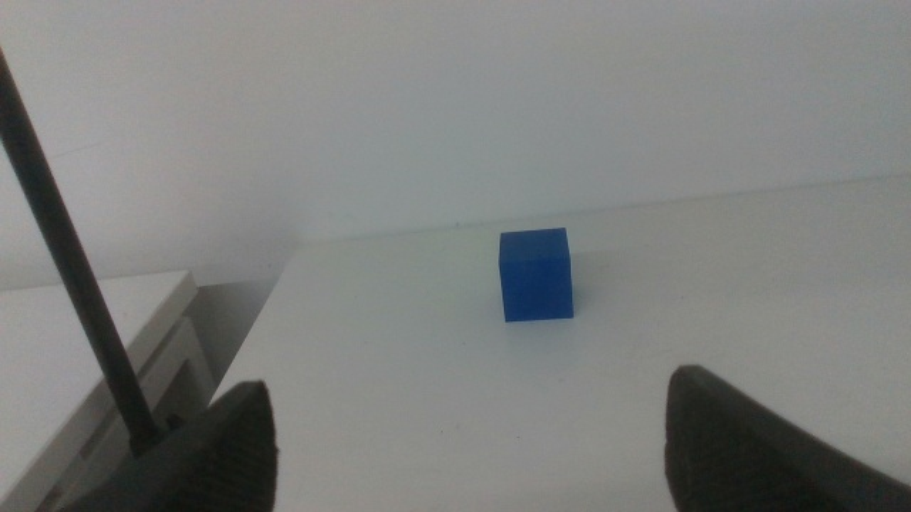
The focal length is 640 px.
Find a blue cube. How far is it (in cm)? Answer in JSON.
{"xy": [535, 278], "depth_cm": 45.7}
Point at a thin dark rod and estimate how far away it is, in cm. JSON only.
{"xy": [17, 130], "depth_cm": 38.2}
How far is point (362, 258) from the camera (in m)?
0.630
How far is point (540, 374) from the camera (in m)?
0.420
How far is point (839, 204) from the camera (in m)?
0.576
